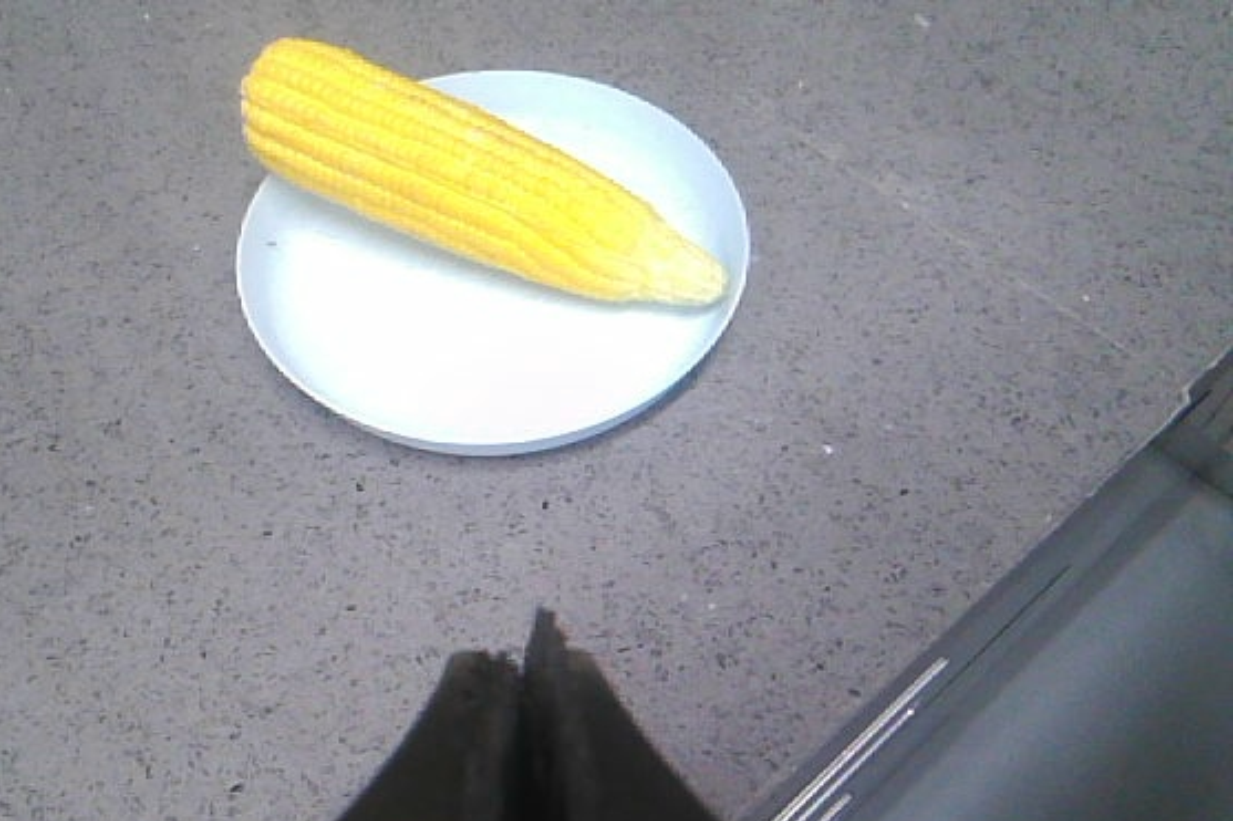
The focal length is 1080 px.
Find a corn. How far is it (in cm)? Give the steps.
Pixel: (370, 138)
Edges: (242, 83), (722, 293)
Apparent size = sqrt((722 - 242)**2 + (293 - 83)**2) = 524 px
Physical size ~ 18.2 cm
Distance = focal length * physical size / apparent size = 1080 * 18.2 / 524 = 37.5 cm
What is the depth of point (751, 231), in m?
0.416
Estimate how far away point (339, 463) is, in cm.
36.3
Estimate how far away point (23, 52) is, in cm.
49.6
